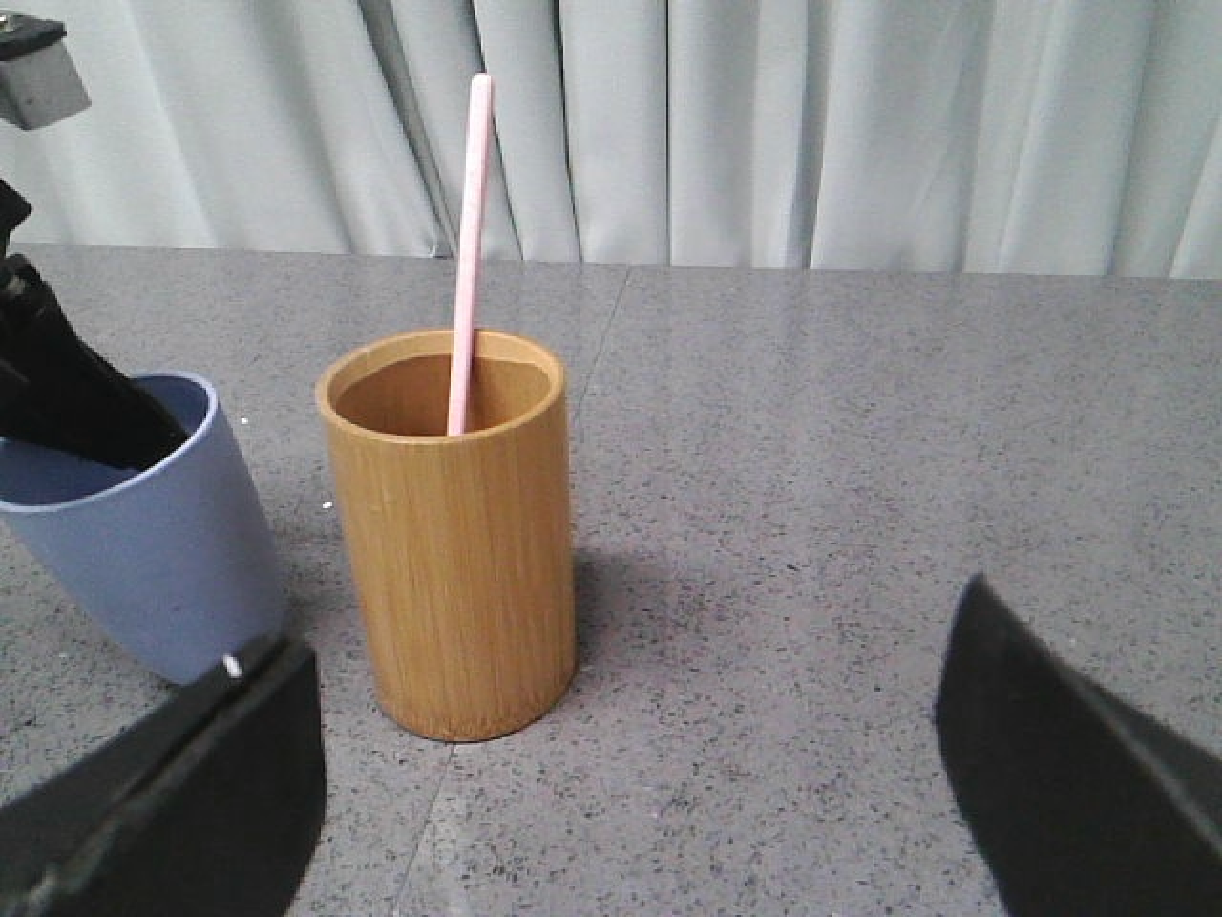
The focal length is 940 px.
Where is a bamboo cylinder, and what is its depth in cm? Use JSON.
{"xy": [455, 520], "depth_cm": 29.1}
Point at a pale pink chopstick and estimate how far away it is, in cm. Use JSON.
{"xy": [482, 86], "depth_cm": 33.1}
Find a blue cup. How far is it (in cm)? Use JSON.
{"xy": [163, 553], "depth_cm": 33.0}
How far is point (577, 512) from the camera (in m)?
0.463
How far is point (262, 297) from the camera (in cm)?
70.9
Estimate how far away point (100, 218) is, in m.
0.809
